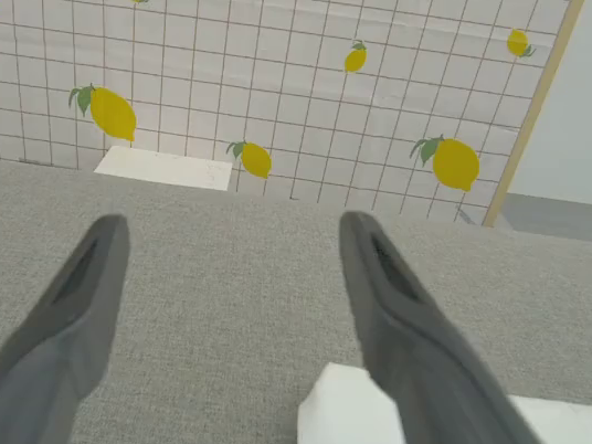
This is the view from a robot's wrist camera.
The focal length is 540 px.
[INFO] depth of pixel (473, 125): 92.5 cm.
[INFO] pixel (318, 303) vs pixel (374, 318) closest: Pixel (374, 318).
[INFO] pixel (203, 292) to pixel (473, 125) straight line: 72.3 cm.
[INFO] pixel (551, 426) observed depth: 27.7 cm.
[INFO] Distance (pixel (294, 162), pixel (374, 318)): 86.6 cm.
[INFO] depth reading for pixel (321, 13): 82.2 cm.
